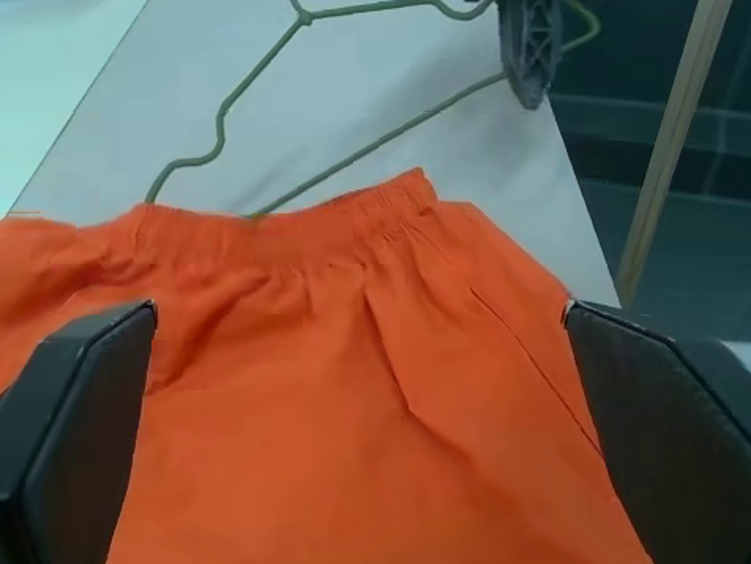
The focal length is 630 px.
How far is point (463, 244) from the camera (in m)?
0.301
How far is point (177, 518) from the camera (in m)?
0.263
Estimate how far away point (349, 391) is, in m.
0.291
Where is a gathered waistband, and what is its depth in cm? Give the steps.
Position in the image: (164, 234)
Edge pixels: (131, 245), (430, 206)
Size in the image = sqrt((430 - 131)^2 + (245 - 206)^2) = 302 px
Real size: about 17.4 cm
Distance = focal length * real size / size in the image = 630 * 17.4 / 302 = 36.3 cm
